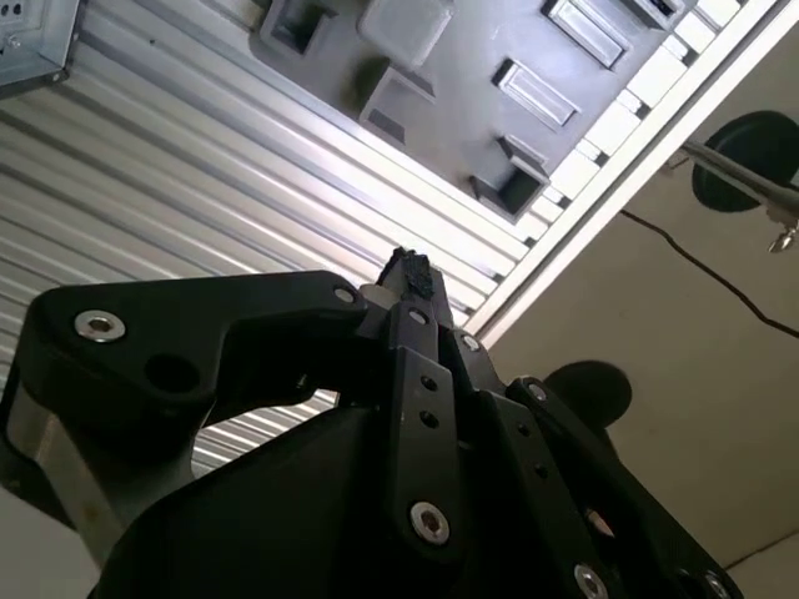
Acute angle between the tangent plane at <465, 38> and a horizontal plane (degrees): 1
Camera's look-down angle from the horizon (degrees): 56
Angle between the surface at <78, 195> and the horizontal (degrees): 0
